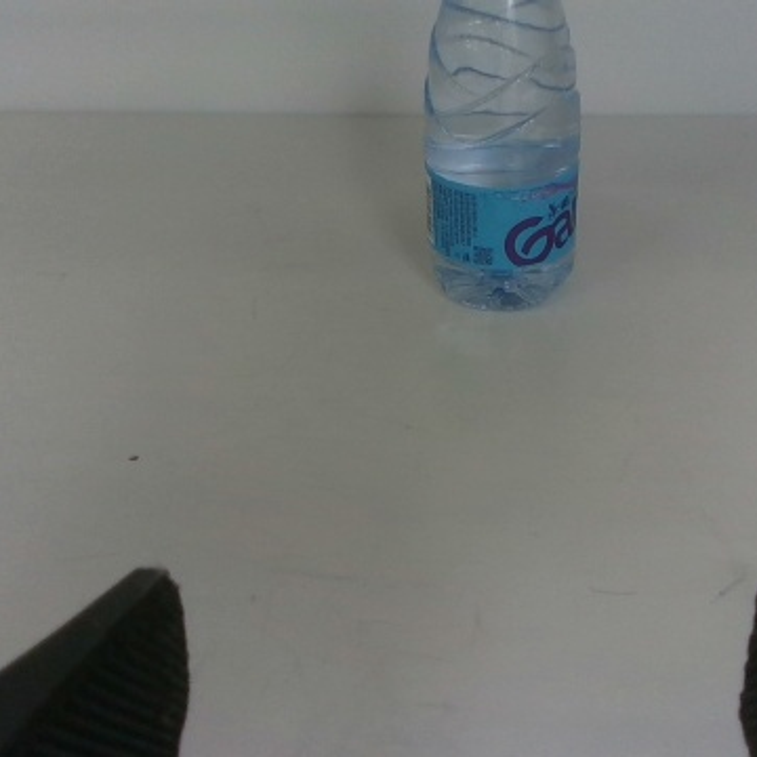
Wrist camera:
### In the gripper frame, how far must I translate up or down so I'm aligned with the bottle?
Estimate: 0.045 meters up.

### Left/right offset of the bottle with respect to the end effector?
Roughly 0.024 meters to the right.

### how far till the fingertips are even with the bottle
0.293 meters.

